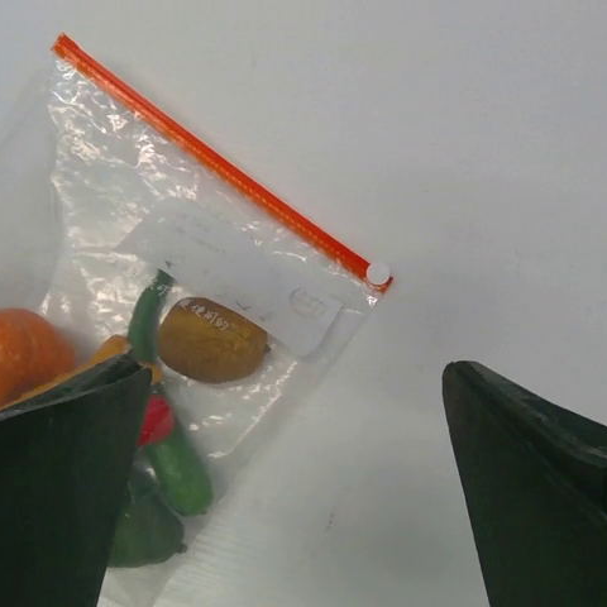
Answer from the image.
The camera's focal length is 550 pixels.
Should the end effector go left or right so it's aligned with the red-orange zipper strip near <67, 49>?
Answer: left
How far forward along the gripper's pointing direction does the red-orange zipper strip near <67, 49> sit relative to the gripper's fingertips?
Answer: 0.309 metres
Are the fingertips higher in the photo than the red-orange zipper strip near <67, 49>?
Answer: no
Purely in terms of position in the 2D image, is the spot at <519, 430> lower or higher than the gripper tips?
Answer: lower
